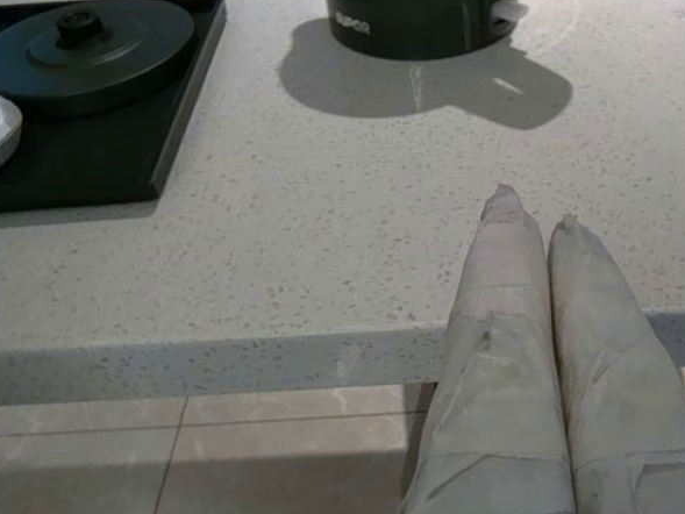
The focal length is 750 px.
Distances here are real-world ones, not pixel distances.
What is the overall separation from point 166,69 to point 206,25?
2.28 inches

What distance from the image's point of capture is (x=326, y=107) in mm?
442

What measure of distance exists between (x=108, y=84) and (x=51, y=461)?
3.204 ft

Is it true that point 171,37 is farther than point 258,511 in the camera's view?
No

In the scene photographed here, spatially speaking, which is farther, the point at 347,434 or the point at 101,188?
the point at 347,434

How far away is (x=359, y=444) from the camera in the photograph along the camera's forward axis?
1.205 meters

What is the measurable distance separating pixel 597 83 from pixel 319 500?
88.2 centimetres

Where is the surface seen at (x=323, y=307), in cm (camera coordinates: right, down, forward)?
(-0.7, 2.2, 32.4)

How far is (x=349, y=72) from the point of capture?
0.468 metres

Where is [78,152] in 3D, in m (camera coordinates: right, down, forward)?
(-0.141, -0.056, 0.440)

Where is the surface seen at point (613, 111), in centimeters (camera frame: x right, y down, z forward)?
(15.1, -8.3, 40.0)

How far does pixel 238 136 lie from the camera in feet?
1.415

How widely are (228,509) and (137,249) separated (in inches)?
34.50

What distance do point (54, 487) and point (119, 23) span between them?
3.061ft

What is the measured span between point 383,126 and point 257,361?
16.1cm

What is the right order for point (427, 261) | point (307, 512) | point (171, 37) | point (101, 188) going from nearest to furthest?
1. point (427, 261)
2. point (101, 188)
3. point (171, 37)
4. point (307, 512)

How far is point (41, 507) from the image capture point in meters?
1.216

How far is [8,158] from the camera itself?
44.4 centimetres

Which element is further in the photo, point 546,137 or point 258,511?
point 258,511

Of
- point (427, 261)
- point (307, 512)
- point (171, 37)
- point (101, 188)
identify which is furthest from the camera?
point (307, 512)

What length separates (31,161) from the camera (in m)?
0.440

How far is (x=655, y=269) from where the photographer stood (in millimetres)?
309

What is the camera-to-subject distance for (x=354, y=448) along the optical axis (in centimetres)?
120.3
